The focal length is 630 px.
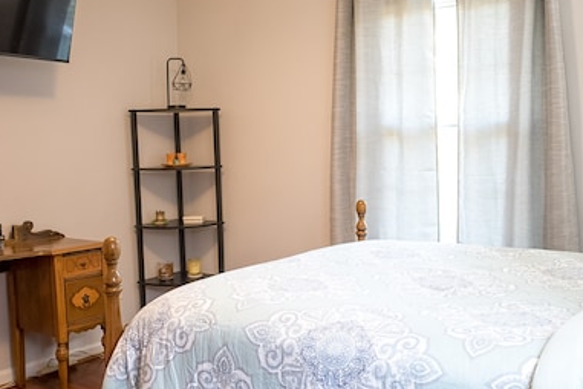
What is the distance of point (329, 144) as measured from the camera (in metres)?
3.79

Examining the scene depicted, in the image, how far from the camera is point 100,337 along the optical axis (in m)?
3.98

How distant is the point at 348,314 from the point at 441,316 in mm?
229

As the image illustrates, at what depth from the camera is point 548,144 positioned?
9.74 feet

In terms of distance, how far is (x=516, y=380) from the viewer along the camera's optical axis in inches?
46.9

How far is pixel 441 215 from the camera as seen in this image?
3421 millimetres

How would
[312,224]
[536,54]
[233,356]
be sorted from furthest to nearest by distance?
[312,224], [536,54], [233,356]

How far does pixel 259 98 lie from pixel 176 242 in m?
1.19

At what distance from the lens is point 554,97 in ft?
9.64

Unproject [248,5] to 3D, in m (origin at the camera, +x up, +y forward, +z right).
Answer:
(1.21, 4.11, -0.27)

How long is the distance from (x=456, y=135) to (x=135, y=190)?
2.10 metres

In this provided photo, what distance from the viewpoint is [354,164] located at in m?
3.58

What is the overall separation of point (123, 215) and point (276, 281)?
8.03 feet

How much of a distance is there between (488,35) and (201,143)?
6.81 ft

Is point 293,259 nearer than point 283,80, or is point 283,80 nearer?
point 293,259

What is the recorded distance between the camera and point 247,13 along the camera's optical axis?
13.5 feet

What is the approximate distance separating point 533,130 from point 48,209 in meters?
2.69

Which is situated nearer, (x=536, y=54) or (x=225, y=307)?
(x=225, y=307)

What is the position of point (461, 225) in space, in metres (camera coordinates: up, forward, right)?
(-0.16, 3.25, 0.89)

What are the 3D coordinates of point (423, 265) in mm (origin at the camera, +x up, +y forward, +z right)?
(-252, 2202, 466)

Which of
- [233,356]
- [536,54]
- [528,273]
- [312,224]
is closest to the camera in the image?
[233,356]

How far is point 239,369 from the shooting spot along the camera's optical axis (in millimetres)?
1557

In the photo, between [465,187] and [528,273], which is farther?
[465,187]
